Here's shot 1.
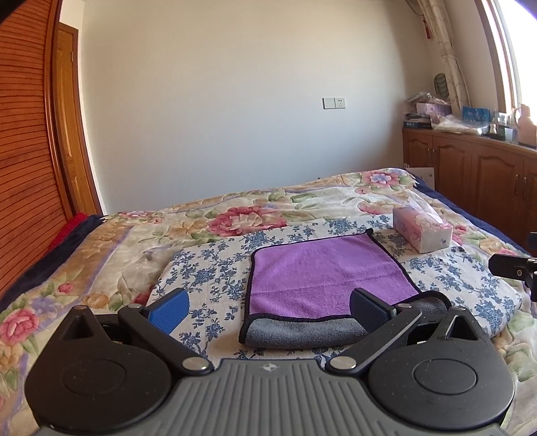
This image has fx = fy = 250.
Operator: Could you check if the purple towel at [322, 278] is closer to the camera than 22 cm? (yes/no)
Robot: No.
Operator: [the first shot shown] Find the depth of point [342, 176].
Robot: 106.3 cm.
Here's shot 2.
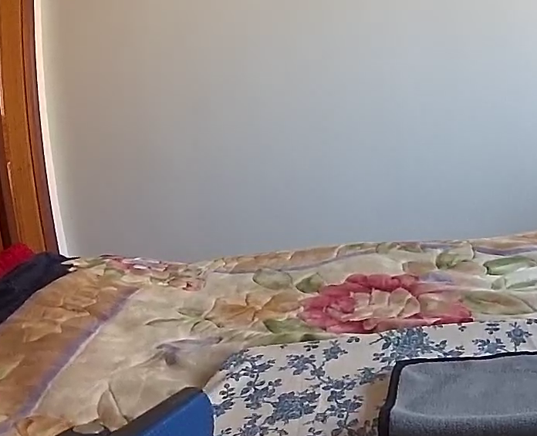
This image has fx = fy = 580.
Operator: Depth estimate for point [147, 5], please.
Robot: 184.4 cm.
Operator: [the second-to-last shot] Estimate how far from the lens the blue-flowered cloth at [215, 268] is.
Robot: 52.4 cm.
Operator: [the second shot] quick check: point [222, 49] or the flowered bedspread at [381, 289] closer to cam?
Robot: The flowered bedspread at [381, 289].
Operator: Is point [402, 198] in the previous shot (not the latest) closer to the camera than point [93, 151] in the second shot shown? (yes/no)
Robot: Yes.
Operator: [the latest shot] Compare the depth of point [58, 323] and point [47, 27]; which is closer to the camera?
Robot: Point [58, 323].
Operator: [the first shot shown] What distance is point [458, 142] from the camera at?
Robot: 110.4 cm.
